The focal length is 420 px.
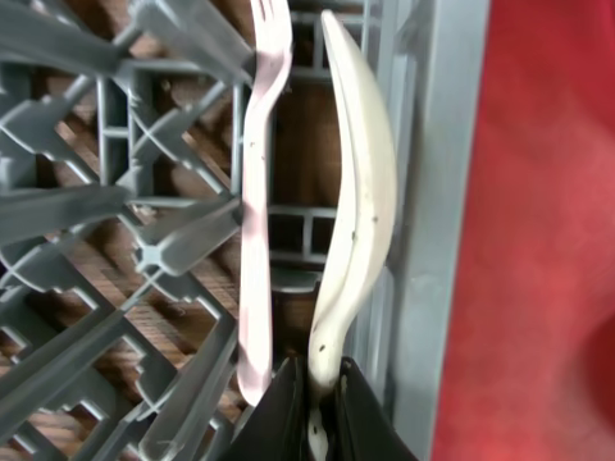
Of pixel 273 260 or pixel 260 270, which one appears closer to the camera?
pixel 260 270

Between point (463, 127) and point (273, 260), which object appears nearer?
point (463, 127)

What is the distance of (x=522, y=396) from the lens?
0.188 m

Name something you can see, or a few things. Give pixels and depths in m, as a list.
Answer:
- grey dishwasher rack (451,192): 0.078 m
- white spoon (356,192): 0.084 m
- white fork (255,192): 0.142 m

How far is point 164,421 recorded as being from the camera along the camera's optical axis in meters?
0.112

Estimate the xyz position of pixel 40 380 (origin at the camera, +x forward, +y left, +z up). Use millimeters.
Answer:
(131, 83, -47)

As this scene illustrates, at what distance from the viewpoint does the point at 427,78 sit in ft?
0.248

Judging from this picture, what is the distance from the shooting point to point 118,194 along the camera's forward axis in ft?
0.528

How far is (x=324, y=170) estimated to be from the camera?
0.571 feet

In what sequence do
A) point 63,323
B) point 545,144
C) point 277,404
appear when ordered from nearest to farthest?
point 277,404, point 545,144, point 63,323

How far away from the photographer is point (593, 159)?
0.166 metres

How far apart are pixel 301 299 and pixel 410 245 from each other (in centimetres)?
10.8

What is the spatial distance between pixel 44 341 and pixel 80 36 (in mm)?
130

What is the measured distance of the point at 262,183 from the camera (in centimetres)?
14.1

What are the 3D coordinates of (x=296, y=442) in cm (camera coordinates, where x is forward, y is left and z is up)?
(6.8, 0.2, -3.5)

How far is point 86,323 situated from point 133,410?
0.053 meters

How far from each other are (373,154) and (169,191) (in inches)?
4.56

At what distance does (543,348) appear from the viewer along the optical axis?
0.183 meters
